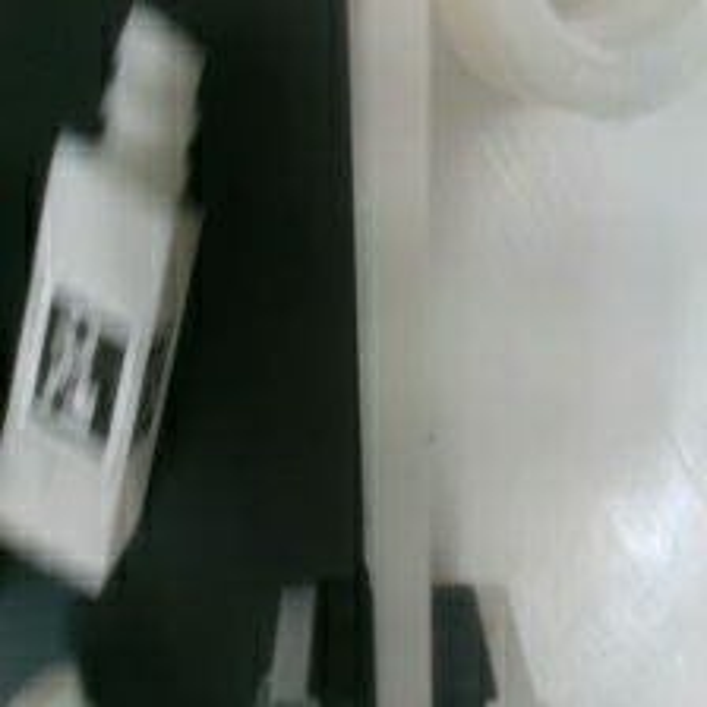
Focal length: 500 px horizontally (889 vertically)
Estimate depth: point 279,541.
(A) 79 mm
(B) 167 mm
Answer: B
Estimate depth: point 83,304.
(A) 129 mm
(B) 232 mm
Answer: A
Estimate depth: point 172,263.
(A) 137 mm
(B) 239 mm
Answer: A
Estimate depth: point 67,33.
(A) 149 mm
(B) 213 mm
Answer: A
